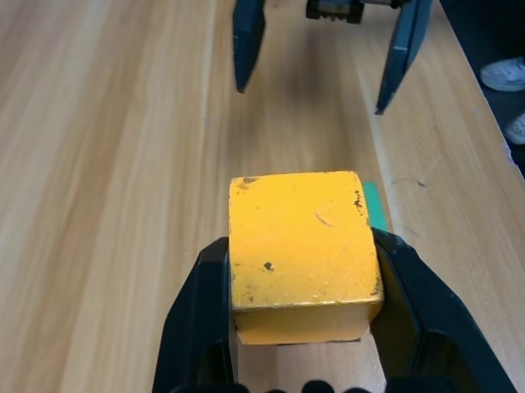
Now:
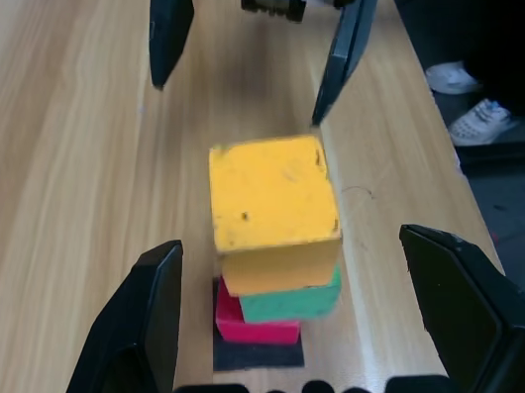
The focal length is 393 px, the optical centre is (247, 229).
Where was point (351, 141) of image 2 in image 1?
[400, 137]
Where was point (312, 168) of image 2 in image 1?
moved
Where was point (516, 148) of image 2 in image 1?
out of view
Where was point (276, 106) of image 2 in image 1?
[328, 109]
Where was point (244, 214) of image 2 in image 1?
moved
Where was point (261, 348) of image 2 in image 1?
hidden
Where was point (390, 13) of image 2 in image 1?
[437, 15]
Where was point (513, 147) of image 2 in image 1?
out of view
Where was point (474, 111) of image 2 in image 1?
out of view
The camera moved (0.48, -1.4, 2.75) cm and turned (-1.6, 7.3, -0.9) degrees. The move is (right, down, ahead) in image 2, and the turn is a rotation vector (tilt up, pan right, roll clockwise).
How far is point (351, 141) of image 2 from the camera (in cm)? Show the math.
Match in image 1: (400, 137)
Lens distortion: small
With the camera's turn undone = (400, 137) rotated by (1.6, -7.3, 0.9) degrees = (347, 131)
Parallax in y = 131 - 141 = -10 px
Pixels from centre = 131 - 229 = -98 px
Depth = (focal length · move down - pixels from centre · move ahead) / parallax = (393 · (-1.4) - (-98) · 2.75) / (-10) = (-550.2 - (-269.5)) / (-10) = -280.7 / (-10) = 28.1 cm
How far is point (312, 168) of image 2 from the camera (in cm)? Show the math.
Match in image 1: it moved, so can't triangulate
Depth ≈ 12.2 cm
